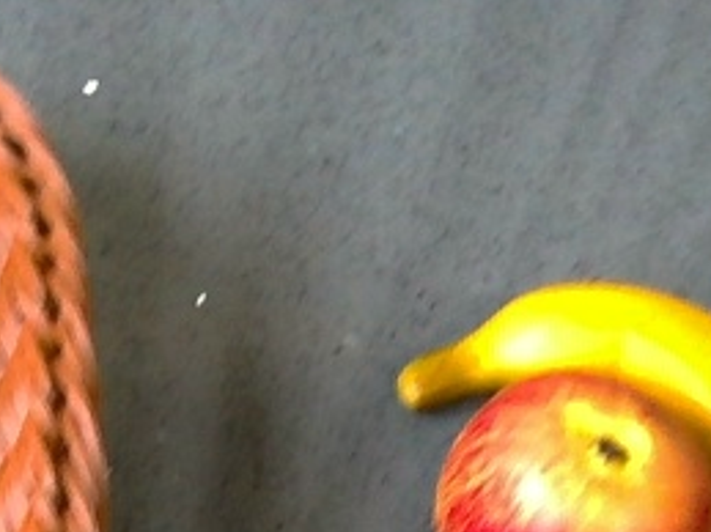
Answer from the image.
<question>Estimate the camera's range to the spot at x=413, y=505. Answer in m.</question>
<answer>0.319m, roughly.</answer>
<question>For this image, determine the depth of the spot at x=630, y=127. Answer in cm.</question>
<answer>Depth: 44.5cm.</answer>
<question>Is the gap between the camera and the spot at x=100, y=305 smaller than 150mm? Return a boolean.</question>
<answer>false</answer>
